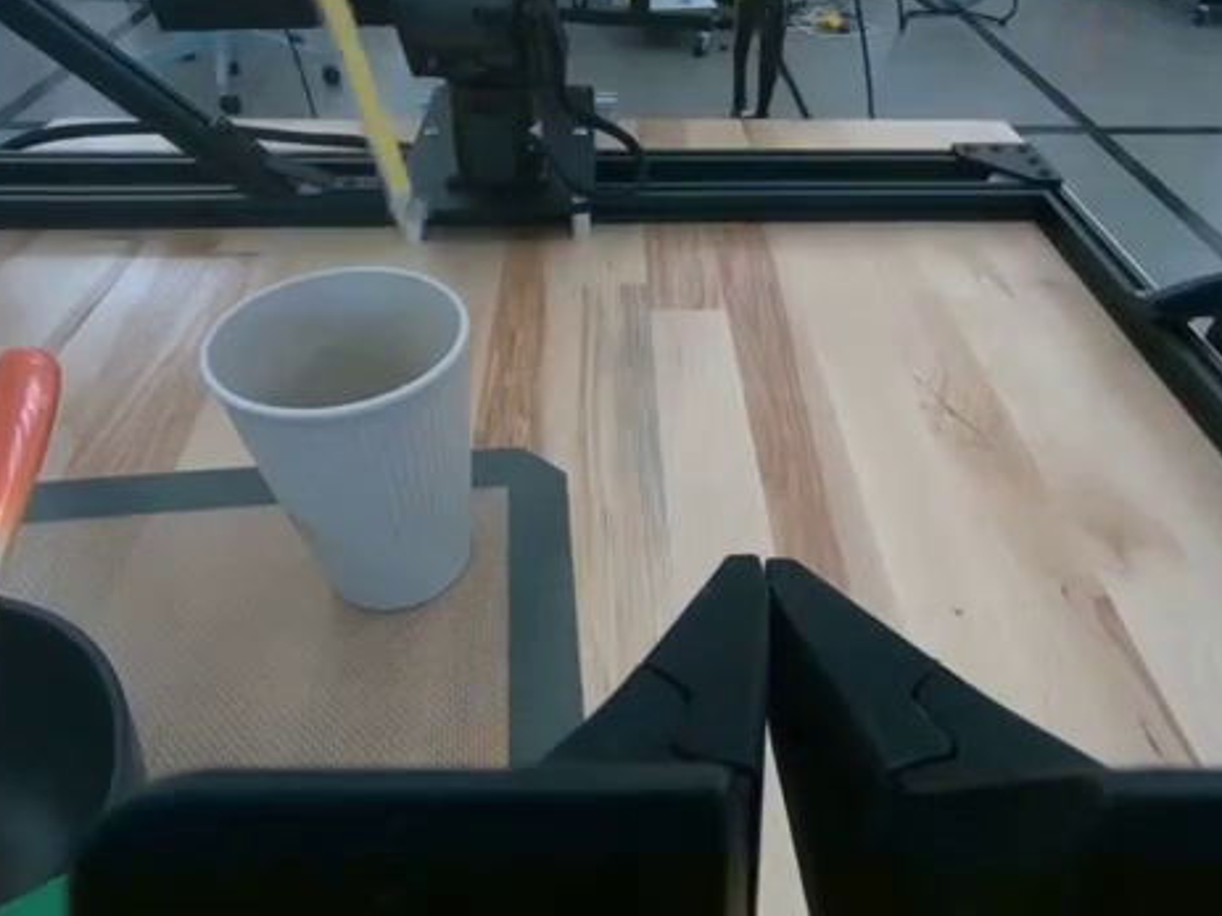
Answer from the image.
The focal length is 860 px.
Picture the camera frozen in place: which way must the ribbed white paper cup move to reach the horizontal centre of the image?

right

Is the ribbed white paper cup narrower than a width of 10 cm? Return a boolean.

true

